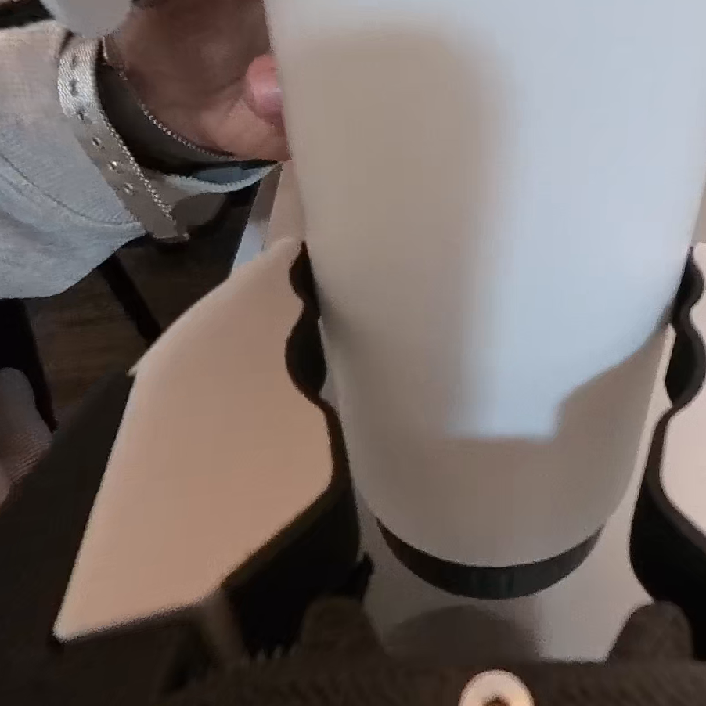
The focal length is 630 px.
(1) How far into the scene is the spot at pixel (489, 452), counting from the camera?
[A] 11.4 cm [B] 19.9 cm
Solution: A
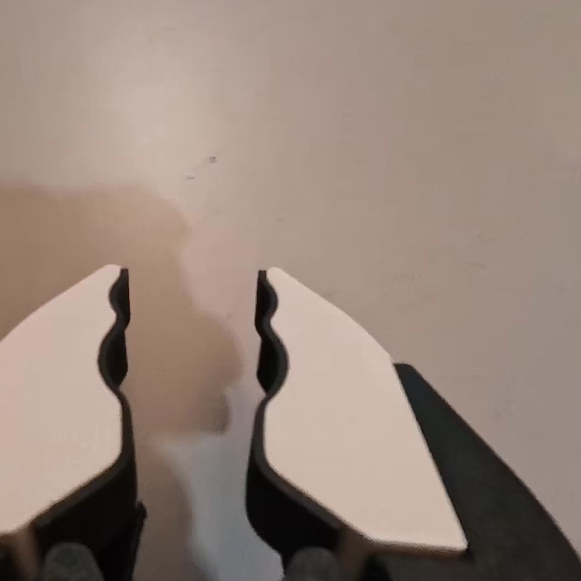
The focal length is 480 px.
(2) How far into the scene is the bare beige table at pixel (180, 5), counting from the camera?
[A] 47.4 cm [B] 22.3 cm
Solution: B
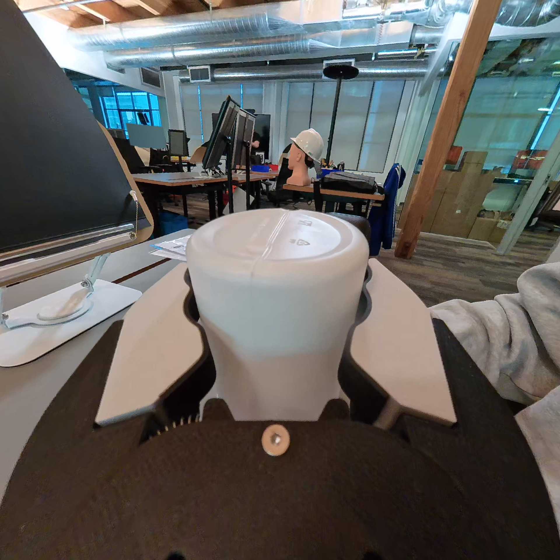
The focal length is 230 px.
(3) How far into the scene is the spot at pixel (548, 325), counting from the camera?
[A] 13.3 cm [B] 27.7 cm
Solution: B
